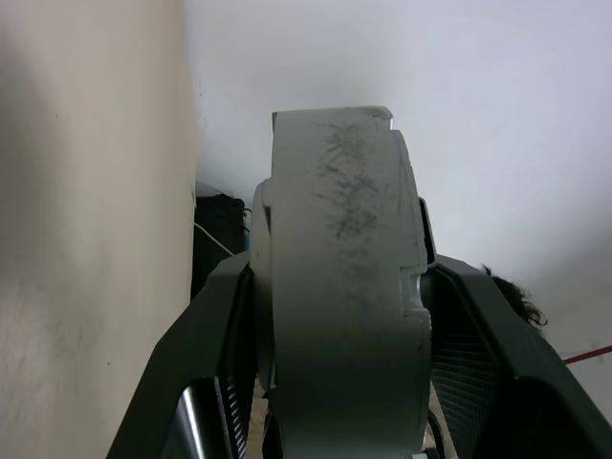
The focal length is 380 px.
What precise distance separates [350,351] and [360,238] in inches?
0.84

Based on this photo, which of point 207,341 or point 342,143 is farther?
point 342,143

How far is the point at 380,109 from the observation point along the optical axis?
99 millimetres

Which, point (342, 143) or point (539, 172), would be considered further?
point (539, 172)

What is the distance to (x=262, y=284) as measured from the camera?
3.12 inches

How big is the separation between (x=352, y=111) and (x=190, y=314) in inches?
2.45

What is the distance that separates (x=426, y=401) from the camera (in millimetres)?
73

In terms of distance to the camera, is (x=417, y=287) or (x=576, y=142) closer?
(x=417, y=287)

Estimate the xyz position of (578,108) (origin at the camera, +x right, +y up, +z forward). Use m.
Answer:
(0.601, 0.272, 0.821)

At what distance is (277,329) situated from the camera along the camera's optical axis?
70mm

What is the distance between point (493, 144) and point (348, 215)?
0.91m

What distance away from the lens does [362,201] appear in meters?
0.08

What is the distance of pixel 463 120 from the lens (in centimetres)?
82.1

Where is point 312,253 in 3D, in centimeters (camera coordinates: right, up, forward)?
(0.1, -0.4, 7.3)

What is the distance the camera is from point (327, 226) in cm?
7.5

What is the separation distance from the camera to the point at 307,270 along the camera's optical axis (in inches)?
2.83

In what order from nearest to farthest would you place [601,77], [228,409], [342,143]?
[228,409], [342,143], [601,77]

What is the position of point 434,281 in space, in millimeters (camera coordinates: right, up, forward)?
(28, -11, 80)

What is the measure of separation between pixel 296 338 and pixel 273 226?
2.2cm

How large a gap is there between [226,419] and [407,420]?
0.04m

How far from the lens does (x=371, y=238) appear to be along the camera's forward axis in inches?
2.89

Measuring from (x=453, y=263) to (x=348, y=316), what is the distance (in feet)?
0.10

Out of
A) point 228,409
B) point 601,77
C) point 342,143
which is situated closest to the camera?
point 228,409
